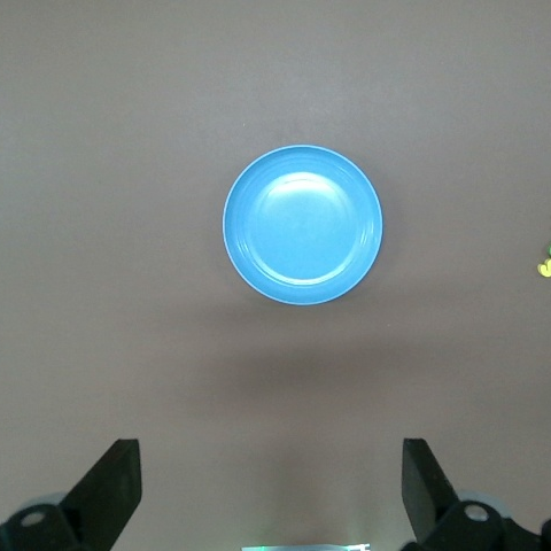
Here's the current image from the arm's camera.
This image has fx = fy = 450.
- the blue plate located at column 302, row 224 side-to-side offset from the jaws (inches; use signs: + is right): +0.5
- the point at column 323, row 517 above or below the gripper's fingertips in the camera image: below
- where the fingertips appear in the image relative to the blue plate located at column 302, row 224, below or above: below
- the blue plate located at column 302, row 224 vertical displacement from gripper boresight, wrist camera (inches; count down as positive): -3.9
